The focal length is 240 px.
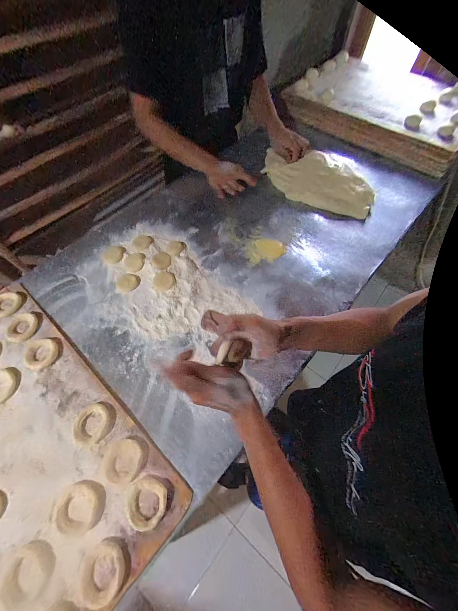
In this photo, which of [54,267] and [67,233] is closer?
[54,267]

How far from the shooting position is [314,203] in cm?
71.1

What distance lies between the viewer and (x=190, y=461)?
1.351 feet

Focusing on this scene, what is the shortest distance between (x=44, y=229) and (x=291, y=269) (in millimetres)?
1570

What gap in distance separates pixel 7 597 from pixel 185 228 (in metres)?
0.72

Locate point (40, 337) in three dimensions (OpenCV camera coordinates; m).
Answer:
(-0.393, 0.068, 0.509)

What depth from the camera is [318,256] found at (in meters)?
0.61

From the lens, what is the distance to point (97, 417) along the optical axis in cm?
44.3

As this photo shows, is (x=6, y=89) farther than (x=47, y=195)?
No

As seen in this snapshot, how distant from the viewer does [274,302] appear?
54.6 centimetres

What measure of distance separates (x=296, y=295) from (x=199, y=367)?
31.4 cm

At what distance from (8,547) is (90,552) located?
0.396 feet

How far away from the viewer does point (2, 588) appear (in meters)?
0.34

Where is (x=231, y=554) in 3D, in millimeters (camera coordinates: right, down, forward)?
(12, 1071, 1054)

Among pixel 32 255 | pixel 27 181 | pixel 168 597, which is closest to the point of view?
pixel 168 597

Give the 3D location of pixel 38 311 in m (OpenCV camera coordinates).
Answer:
(-0.432, 0.013, 0.553)

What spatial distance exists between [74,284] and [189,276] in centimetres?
28.0

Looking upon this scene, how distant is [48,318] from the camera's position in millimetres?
546

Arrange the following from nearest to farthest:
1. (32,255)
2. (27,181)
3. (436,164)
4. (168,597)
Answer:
(436,164)
(168,597)
(27,181)
(32,255)

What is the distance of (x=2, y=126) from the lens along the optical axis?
1075 millimetres

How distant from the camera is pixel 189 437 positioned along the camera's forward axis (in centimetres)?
42.9

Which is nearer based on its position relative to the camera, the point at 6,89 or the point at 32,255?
the point at 6,89

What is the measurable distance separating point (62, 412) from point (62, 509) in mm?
147
